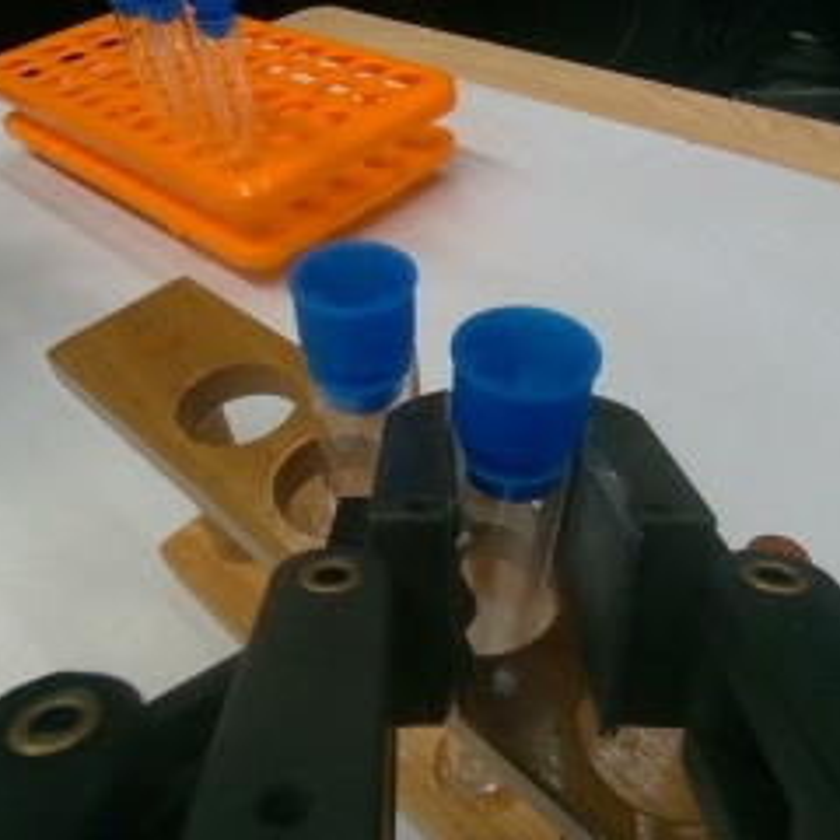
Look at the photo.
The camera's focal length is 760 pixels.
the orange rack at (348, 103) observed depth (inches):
12.8
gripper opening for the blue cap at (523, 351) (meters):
0.013
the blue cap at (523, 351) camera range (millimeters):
79
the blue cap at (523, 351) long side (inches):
0.8
